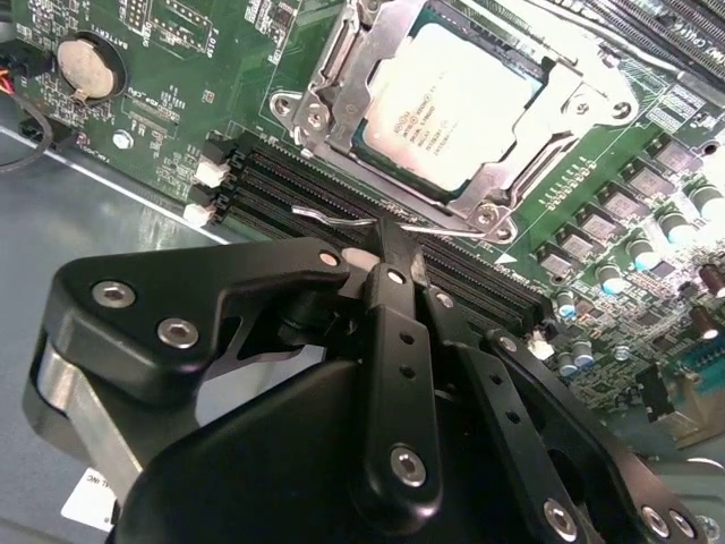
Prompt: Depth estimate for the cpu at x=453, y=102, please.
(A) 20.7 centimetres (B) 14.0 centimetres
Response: B

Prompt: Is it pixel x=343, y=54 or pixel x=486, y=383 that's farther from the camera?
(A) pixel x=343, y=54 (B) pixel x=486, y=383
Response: A

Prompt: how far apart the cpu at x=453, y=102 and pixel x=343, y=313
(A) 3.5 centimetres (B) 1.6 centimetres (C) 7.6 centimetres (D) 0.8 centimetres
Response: C

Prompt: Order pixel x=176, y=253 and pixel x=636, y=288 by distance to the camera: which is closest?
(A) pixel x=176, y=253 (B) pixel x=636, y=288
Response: A

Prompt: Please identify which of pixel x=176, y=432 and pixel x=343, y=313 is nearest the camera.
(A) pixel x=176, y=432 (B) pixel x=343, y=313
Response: A

